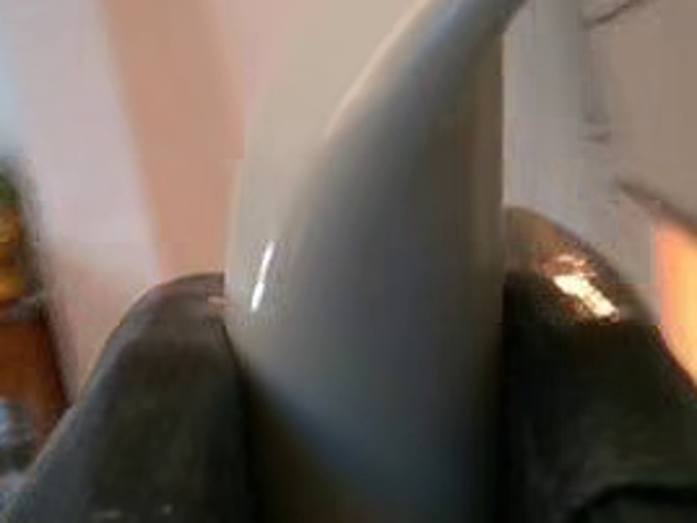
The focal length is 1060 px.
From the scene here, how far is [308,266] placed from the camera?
2.83 inches

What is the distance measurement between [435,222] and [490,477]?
0.062 ft

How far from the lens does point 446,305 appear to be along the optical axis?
7.1 centimetres

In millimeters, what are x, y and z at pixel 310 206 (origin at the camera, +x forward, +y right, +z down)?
(71, -3, -4)

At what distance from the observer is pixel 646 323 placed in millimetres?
71

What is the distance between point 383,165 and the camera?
6.9 cm

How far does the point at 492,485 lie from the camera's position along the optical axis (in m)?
0.08

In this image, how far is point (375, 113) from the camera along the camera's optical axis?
68 mm

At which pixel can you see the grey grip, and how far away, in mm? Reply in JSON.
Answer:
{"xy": [388, 310], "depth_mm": 71}

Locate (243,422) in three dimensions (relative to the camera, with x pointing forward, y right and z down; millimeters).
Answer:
(74, -8, 11)

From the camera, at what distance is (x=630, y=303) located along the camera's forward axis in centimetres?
7.3

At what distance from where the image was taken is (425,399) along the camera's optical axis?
7.2 cm
